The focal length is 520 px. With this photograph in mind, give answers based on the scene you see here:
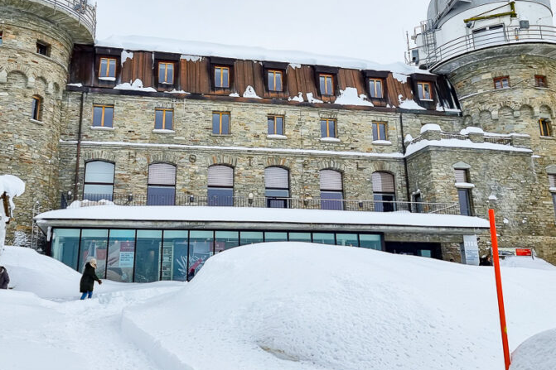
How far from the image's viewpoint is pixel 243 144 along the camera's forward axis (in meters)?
25.5

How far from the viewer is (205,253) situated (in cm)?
2123

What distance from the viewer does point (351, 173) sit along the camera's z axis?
87.4 ft

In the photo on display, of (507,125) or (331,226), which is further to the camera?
(507,125)

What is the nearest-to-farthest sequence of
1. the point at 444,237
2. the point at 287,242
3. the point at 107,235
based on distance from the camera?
1. the point at 287,242
2. the point at 107,235
3. the point at 444,237

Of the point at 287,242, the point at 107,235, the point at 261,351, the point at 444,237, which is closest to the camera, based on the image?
the point at 261,351

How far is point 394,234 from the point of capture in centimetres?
2370

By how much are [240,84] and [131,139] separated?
6240 mm

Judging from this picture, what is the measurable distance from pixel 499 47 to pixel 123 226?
2099 cm

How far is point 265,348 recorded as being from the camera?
7761 mm

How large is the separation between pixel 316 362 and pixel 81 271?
48.9 ft

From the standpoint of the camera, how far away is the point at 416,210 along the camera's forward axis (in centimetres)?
2651

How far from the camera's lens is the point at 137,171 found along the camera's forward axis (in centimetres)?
2396

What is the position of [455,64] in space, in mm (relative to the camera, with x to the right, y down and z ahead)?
(9858, -6752, 29202)

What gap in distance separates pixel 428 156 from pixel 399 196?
2.72 metres

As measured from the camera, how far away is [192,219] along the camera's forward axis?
20174mm

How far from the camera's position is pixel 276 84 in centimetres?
2713

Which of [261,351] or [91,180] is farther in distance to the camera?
[91,180]

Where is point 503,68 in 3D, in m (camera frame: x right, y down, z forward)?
(12.04, -6.27, 28.18)

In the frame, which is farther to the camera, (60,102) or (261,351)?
(60,102)

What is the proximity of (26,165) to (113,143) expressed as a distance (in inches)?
154

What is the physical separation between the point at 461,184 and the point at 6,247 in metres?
20.1

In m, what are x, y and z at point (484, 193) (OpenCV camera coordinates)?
(10.00, 0.37, 25.97)
